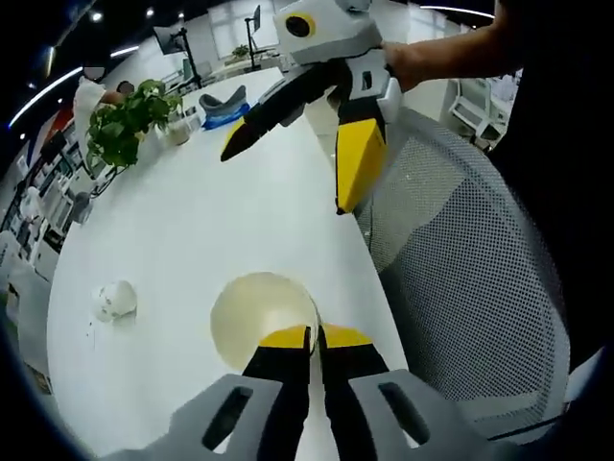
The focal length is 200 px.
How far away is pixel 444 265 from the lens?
209 millimetres

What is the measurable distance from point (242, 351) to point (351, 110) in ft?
0.53

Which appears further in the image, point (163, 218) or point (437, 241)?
point (163, 218)

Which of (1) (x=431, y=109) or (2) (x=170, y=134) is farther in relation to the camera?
(1) (x=431, y=109)

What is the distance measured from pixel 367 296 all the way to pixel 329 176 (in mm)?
228

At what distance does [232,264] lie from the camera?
27.8 cm

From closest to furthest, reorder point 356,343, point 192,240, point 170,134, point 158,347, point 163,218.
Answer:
1. point 356,343
2. point 158,347
3. point 192,240
4. point 163,218
5. point 170,134

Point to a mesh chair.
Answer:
(460, 279)

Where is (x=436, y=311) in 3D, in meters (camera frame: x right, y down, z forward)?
(0.158, 0.103, 0.206)

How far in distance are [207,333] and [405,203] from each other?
1.074 feet

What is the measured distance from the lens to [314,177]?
0.37m

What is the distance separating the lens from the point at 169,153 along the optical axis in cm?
53.5

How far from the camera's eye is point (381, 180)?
29.1 centimetres

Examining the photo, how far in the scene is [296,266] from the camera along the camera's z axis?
270mm

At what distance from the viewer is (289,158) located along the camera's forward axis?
41.4 cm

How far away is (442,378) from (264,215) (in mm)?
358

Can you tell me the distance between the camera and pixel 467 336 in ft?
0.50

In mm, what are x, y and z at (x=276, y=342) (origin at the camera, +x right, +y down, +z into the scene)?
(-16, 53, 84)
